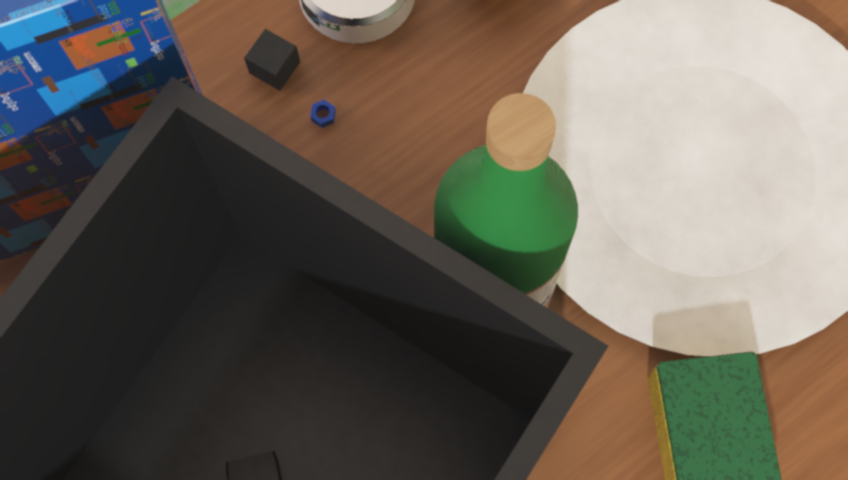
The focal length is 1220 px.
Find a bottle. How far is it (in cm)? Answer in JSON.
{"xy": [511, 200], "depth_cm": 58.1}
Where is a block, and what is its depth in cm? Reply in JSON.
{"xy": [272, 59], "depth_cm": 84.4}
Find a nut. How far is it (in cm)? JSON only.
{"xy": [319, 107], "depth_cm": 85.6}
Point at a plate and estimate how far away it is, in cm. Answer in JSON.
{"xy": [703, 171], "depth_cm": 84.2}
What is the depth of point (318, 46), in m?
0.876
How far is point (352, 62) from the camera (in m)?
0.872
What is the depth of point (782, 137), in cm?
84.9
